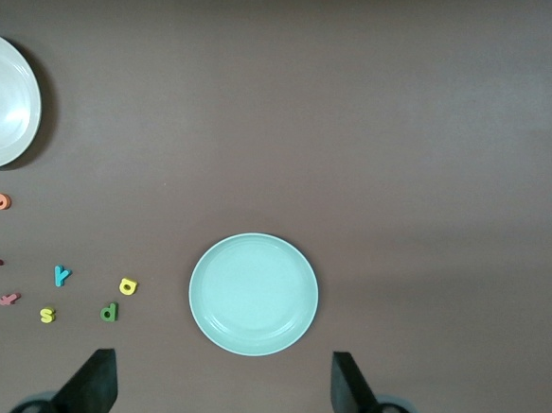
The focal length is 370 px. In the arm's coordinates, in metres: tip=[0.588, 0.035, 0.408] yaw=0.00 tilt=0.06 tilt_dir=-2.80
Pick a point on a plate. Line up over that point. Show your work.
Plate: pixel (254, 288)
Spot straight below the gripper: (257, 228)
Gap right in the image ≈ -0.006 m
Gap up in the image ≈ -0.096 m
Image right, in the arm's axes = (cos(yaw), sin(yaw)) = (cos(0.00), sin(0.00)) = (1.000, 0.000)
Image up, in the arm's axes = (-sin(yaw), cos(yaw)) = (0.000, 1.000)
Move = gap right * image right + gap up * image up = -0.006 * (1.000, 0.000) + (-0.096) * (0.000, 1.000) = (-0.006, -0.096) m
New position = tip + move = (0.588, 0.035) + (-0.006, -0.096) = (0.582, -0.061) m
Distance to move = sqrt((-0.006)^2 + (-0.096)^2) = 0.096 m
Lined up already (within 0.02 m)? 0.096 >= 0.02, so no
